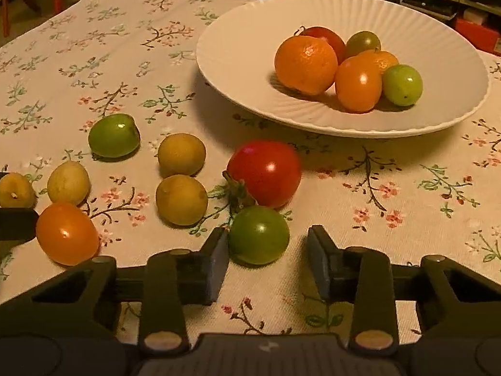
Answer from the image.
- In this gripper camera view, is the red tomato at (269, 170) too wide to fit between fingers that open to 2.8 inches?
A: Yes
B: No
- B: No
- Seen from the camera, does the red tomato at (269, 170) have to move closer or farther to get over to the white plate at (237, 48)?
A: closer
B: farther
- B: farther
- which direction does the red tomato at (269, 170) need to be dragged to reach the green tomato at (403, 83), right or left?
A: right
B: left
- A: right
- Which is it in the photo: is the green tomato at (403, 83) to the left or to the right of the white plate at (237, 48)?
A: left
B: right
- B: right
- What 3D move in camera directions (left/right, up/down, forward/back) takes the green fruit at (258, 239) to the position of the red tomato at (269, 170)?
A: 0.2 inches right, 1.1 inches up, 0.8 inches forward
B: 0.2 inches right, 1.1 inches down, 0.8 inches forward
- A: 0.2 inches right, 1.1 inches up, 0.8 inches forward
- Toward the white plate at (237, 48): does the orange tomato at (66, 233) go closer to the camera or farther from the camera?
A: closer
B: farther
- B: farther
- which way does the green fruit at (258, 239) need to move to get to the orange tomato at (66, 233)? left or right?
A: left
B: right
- A: left
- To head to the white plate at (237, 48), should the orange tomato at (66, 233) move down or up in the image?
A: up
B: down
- A: up
